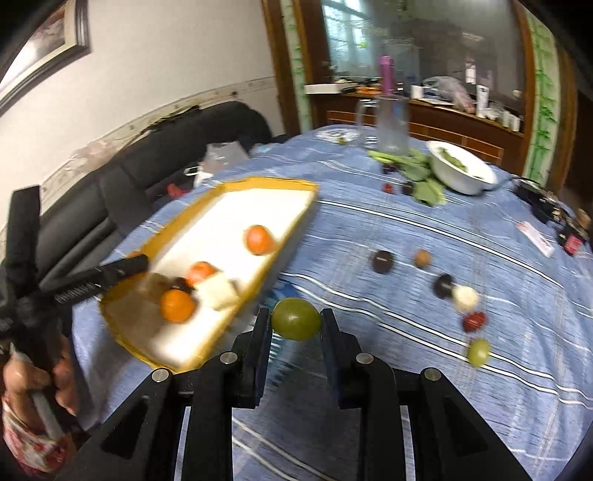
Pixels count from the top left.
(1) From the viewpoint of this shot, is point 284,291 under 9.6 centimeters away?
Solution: no
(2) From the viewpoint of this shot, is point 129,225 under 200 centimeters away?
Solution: yes
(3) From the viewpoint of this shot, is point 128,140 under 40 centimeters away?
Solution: no
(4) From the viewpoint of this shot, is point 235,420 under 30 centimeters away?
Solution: yes
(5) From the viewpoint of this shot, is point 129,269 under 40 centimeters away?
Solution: yes
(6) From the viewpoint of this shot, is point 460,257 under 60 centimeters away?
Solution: yes
